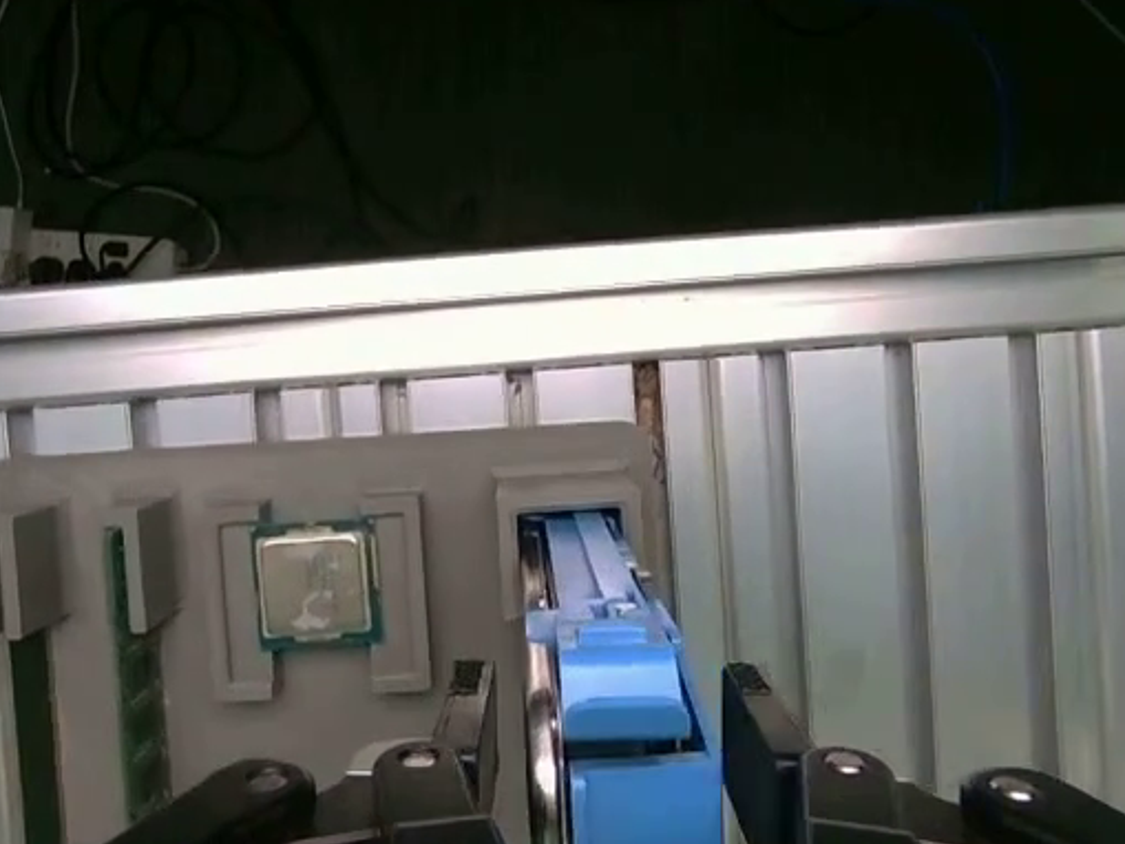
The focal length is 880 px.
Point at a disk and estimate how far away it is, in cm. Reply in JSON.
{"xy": [591, 593], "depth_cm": 16.1}
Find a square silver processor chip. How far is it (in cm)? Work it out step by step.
Pixel: (314, 584)
Edges: (311, 526), (322, 644)
Size in the image = sqrt((322 - 311)**2 + (644 - 526)**2) = 119 px
True size ~ 3.6 cm
Depth = focal length * true size / size in the image = 880 * 3.6 / 119 = 26.6 cm
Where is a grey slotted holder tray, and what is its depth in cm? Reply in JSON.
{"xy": [460, 462], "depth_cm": 26.8}
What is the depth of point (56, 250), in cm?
106.9
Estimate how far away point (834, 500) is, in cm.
27.6
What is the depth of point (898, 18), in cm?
109.8
